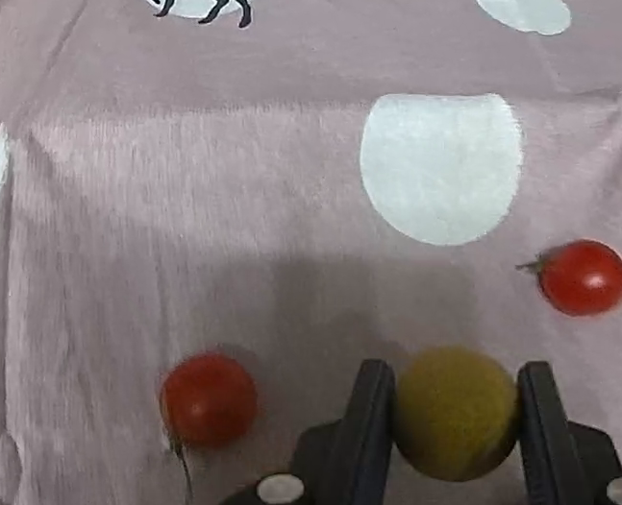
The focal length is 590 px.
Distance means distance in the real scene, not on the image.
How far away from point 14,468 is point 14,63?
19.1 centimetres

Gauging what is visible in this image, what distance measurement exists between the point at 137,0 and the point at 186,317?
0.187 metres

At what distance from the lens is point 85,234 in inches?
7.50

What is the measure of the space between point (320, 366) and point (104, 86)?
0.141 m

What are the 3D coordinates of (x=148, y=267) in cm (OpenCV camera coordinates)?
(-5.6, 0.5, 19.5)

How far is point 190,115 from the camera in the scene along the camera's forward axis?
8.08 inches

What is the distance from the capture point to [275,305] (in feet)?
0.652

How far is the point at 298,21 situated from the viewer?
291 millimetres

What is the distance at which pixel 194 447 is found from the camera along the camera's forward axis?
0.158 meters

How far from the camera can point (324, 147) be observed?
8.39 inches

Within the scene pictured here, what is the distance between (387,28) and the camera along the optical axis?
29.6 centimetres

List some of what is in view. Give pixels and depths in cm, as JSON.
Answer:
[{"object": "yellow-green fruit", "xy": [457, 414], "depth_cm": 10.2}]

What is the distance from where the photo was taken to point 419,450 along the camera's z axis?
0.345 ft

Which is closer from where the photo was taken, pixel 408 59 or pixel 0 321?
pixel 0 321

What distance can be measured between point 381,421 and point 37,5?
0.288 m

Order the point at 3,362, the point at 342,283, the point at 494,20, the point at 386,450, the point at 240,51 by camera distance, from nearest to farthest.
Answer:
the point at 386,450 < the point at 3,362 < the point at 342,283 < the point at 240,51 < the point at 494,20

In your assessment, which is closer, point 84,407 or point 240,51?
point 84,407

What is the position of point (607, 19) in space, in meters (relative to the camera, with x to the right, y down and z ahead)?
(0.190, -0.158, 0.334)
